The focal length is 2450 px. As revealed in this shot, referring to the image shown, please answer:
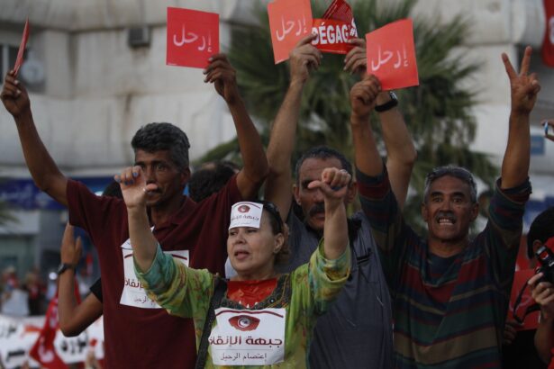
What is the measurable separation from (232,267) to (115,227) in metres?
0.77

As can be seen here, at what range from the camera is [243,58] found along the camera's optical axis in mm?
26094

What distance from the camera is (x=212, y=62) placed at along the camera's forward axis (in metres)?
9.33

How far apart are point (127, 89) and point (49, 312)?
26862 millimetres

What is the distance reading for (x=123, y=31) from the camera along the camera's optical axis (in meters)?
44.8

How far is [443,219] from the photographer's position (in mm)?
9562

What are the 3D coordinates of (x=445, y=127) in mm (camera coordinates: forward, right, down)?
(27187, 1873, -636)

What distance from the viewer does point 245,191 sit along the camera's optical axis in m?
9.08

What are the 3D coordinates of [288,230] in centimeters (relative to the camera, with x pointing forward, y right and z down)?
(896, 4, 17)

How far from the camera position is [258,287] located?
855 centimetres

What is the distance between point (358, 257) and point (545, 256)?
797mm

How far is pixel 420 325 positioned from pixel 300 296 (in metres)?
0.97

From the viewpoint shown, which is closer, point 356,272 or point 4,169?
point 356,272

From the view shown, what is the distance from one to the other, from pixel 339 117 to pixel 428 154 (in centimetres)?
181

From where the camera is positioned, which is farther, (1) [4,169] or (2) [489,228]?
(1) [4,169]

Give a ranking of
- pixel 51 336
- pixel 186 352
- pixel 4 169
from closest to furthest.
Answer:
pixel 186 352 < pixel 51 336 < pixel 4 169

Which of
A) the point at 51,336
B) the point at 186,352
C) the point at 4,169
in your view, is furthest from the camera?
the point at 4,169

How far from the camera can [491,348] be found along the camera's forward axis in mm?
9094

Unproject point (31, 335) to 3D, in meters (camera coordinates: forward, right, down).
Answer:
(20.73, -2.08, 1.28)

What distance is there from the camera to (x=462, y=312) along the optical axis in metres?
9.10

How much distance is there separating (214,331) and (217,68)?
126 centimetres

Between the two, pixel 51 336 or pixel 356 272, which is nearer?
pixel 356 272

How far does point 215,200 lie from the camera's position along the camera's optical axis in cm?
927
